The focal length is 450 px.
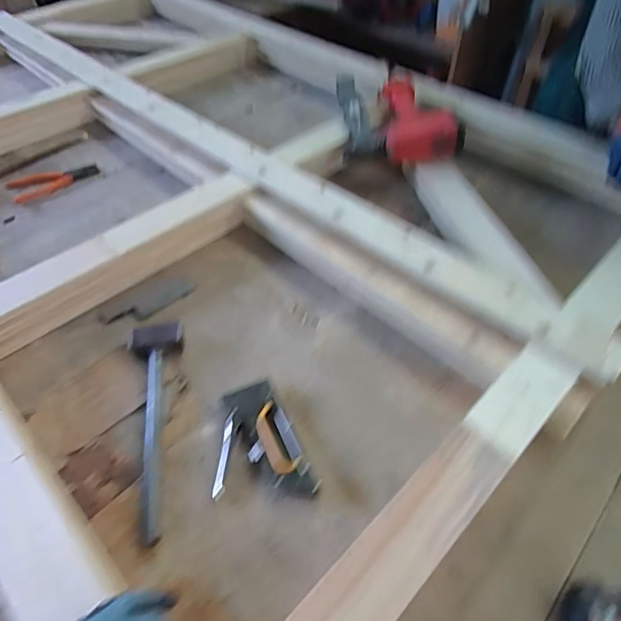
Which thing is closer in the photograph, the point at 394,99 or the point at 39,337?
the point at 39,337

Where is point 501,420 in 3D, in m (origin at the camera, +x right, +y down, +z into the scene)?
(0.225, 0.129, 0.530)

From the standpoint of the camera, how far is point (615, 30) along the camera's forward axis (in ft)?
2.682

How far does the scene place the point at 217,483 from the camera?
0.551 meters

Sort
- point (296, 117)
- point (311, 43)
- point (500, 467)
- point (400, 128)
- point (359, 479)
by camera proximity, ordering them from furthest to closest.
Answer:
point (311, 43), point (296, 117), point (400, 128), point (359, 479), point (500, 467)

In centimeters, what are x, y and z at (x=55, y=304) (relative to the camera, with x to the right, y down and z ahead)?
(-40.1, -1.0, 70.9)

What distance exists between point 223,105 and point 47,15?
2.430 feet

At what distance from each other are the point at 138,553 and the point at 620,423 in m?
0.638

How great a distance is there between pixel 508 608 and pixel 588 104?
0.903 m

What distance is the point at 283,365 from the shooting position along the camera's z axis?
2.214 ft

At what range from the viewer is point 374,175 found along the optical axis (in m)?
1.002

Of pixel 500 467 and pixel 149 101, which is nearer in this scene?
pixel 500 467

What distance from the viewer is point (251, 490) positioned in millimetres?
558

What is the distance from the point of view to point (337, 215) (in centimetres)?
77.9

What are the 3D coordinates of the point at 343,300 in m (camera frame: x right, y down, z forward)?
(0.056, -0.017, 0.761)

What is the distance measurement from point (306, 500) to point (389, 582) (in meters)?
0.142

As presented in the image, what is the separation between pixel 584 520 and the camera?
52.4 cm

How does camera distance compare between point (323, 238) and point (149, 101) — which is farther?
point (149, 101)

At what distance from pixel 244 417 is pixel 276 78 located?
1.103 metres

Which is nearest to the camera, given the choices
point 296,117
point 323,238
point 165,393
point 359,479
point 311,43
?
point 359,479

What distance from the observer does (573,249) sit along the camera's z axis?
0.878m

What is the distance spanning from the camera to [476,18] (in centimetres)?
168.0

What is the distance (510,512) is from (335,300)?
1.299ft
